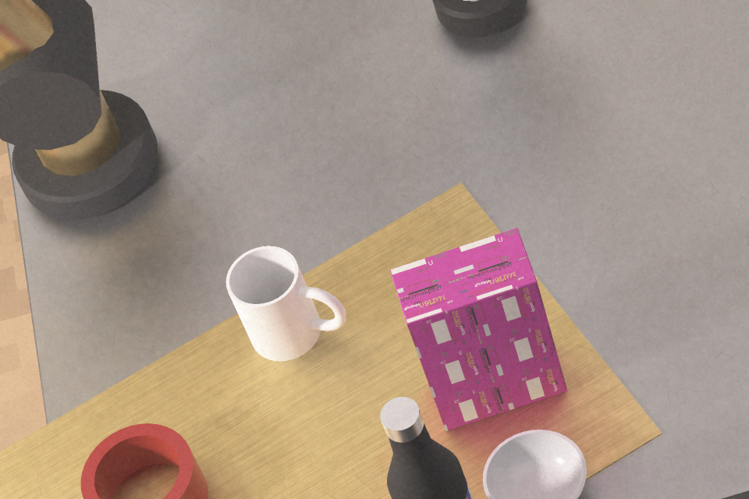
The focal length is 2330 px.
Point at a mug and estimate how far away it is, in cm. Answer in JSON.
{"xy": [278, 303], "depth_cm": 202.7}
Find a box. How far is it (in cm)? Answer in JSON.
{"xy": [480, 329], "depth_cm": 190.9}
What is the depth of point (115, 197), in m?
2.231
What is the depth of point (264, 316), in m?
2.036
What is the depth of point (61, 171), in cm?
223.4
